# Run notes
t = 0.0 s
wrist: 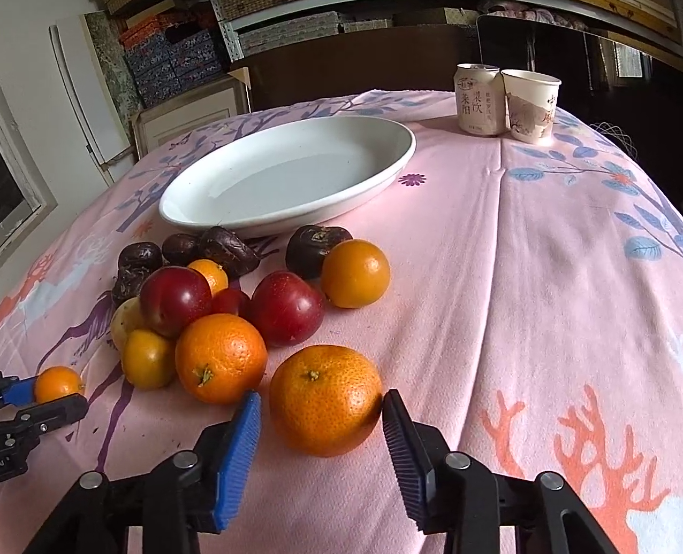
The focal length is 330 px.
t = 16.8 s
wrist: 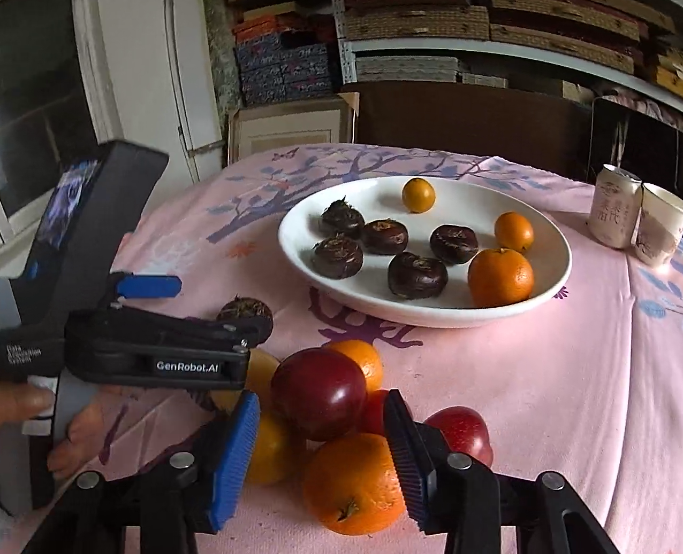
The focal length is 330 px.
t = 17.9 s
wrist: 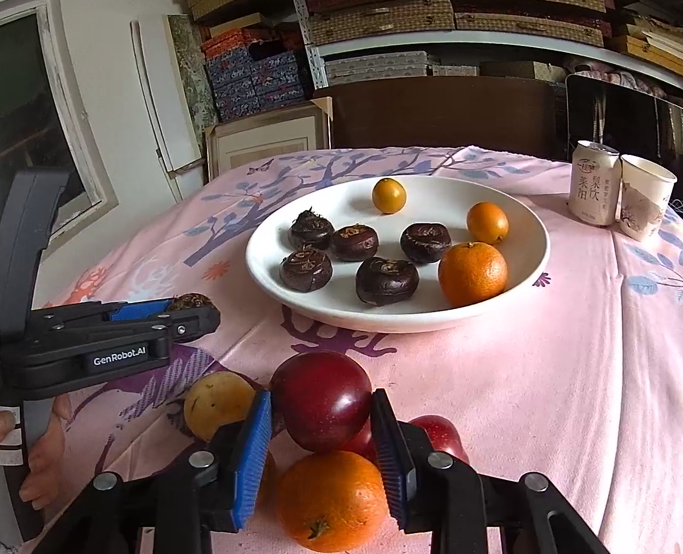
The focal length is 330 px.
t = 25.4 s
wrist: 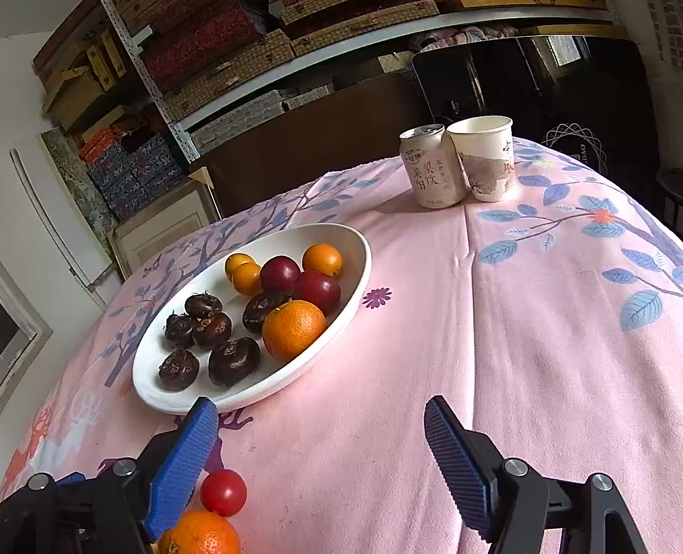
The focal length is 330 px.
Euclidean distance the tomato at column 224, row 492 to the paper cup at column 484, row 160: 35.6cm
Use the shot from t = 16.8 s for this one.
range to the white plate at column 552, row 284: 19.2cm
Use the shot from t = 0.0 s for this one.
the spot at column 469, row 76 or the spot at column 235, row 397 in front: the spot at column 235, row 397
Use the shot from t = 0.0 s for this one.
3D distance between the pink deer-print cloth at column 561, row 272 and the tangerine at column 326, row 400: 16.5cm
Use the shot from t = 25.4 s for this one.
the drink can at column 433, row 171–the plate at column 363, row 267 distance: 15.7cm
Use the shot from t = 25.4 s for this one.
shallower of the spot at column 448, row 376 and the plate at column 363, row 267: the spot at column 448, row 376
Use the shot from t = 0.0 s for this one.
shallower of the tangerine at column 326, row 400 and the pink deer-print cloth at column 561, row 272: the tangerine
